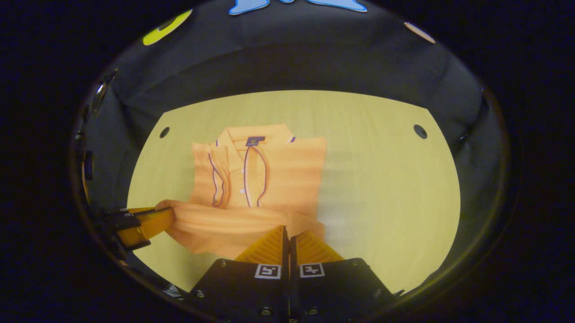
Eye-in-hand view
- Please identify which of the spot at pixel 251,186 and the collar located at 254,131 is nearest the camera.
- That would be the spot at pixel 251,186.
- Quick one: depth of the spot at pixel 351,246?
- The spot at pixel 351,246 sits about 19.3 cm away.
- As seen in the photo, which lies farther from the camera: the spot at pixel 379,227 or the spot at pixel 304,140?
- The spot at pixel 304,140, I'd say.
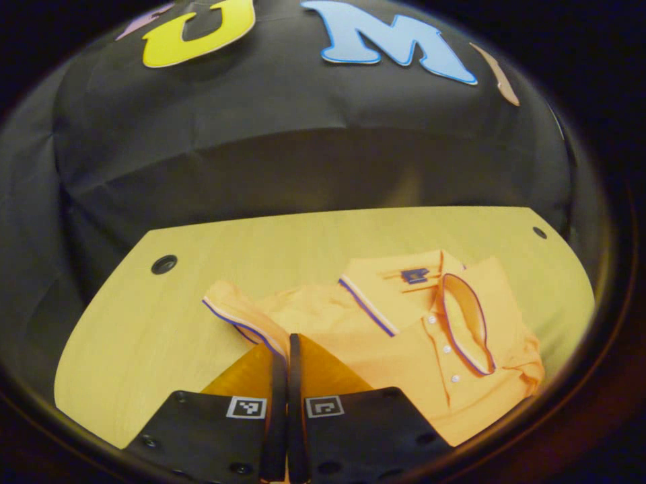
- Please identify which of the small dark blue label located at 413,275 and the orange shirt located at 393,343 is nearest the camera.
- That would be the orange shirt.
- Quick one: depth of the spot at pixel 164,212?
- The spot at pixel 164,212 sits about 43.8 cm away.
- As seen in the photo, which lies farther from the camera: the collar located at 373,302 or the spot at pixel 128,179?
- The spot at pixel 128,179, I'd say.
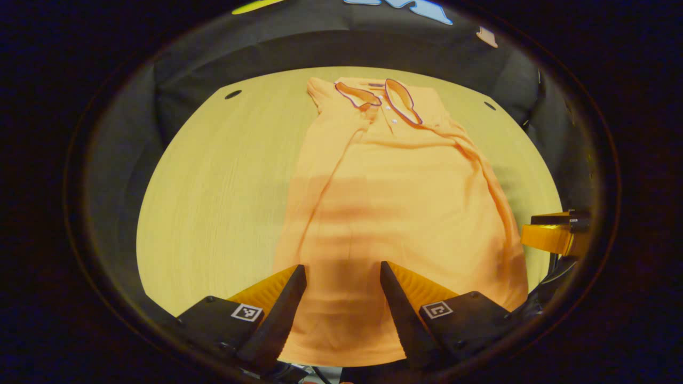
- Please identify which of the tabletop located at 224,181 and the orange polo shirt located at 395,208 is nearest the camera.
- That would be the orange polo shirt.
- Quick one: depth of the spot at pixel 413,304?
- The spot at pixel 413,304 sits about 7.3 cm away.
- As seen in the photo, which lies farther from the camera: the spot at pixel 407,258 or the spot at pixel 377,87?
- The spot at pixel 377,87, I'd say.
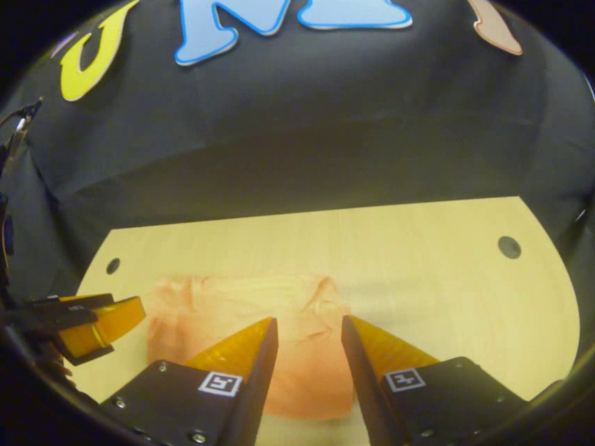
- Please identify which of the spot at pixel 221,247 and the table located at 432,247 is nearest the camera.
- That would be the table located at 432,247.
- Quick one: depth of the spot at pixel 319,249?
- The spot at pixel 319,249 sits about 36.2 cm away.
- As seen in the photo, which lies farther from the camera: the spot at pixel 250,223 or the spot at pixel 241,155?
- The spot at pixel 250,223, I'd say.
